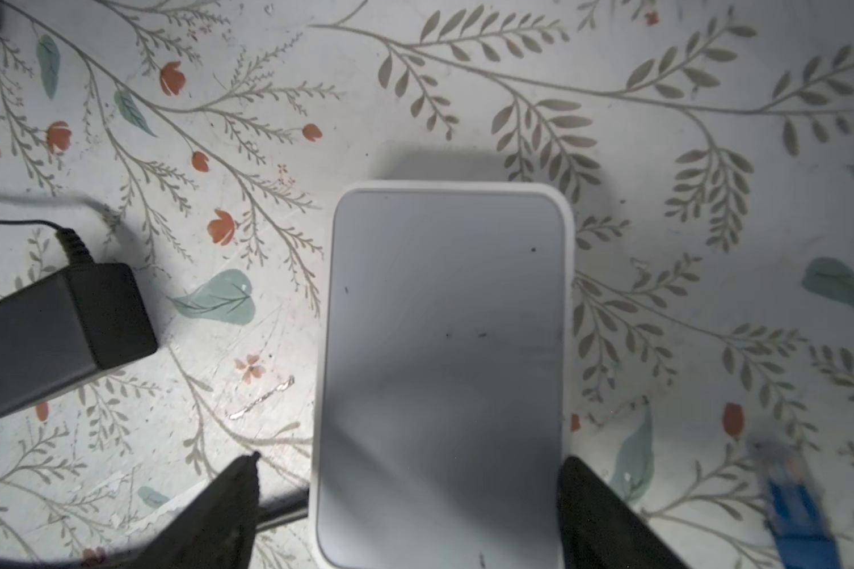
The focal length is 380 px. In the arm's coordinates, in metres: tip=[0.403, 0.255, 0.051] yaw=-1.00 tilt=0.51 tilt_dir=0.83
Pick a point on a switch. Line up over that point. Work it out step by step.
Switch: at (444, 387)
Going straight down, the gripper lands at: (408, 461)
Offset right in the image ≈ 0.009 m
Offset up in the image ≈ 0.018 m
Image right, in the arm's axes = (cos(yaw), sin(yaw)) = (cos(-1.00), sin(-1.00)) = (0.540, -0.841)
Image up, in the arm's axes = (-sin(yaw), cos(yaw)) = (0.841, 0.540)
Move = offset right × image right + offset up × image up = 0.009 × (0.540, -0.841) + 0.018 × (0.841, 0.540) = (0.020, 0.002) m
New position = tip + move = (0.403, 0.255) + (0.020, 0.002) = (0.423, 0.257) m
Distance to move = √(0.020² + 0.002²) = 0.02010 m
Already lined up (within 0.02 m)? 0.02010 ≥ 0.02, so no
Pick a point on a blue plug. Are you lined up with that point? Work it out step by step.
Blue plug: at (779, 463)
Going straight down, the gripper lands at: (408, 461)
Offset right in the image ≈ 0.111 m
Offset up in the image ≈ -0.009 m
Image right, in the arm's axes = (cos(yaw), sin(yaw)) = (cos(-1.00), sin(-1.00)) = (0.540, -0.841)
Image up, in the arm's axes = (-sin(yaw), cos(yaw)) = (0.841, 0.540)
Move = offset right × image right + offset up × image up = 0.111 × (0.540, -0.841) + (-0.009) × (0.841, 0.540) = (0.052, -0.098) m
New position = tip + move = (0.403, 0.255) + (0.052, -0.098) = (0.455, 0.157) m
Distance to move = √(0.052² + (-0.098)²) = 0.111 m
Lined up (within 0.02 m)? 0.111 ≥ 0.02, so no
